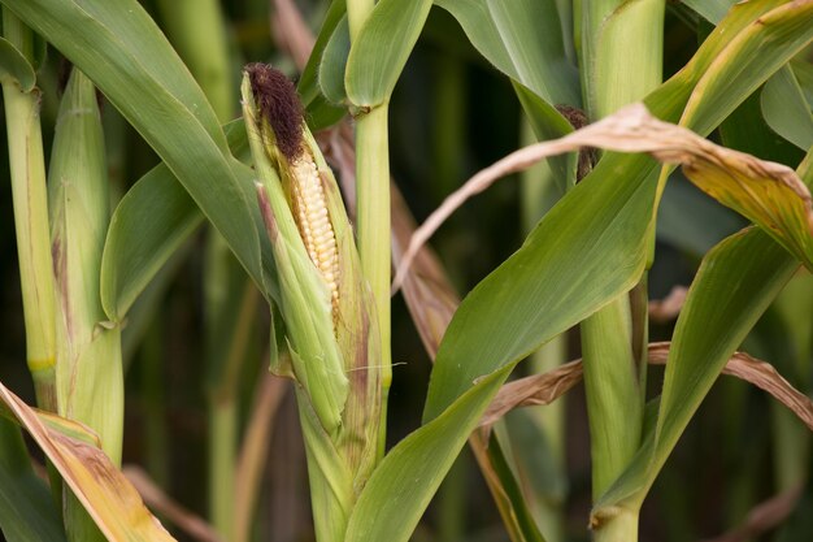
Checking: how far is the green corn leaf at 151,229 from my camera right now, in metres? 0.959 metres
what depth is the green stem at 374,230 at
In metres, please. 0.899 metres
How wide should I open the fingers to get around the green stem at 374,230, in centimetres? 1.6 centimetres
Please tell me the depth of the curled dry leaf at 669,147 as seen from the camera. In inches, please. 30.6 inches
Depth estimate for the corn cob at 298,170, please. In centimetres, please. 87.4 centimetres
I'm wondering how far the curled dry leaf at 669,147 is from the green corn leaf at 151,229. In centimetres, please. 32.9 centimetres
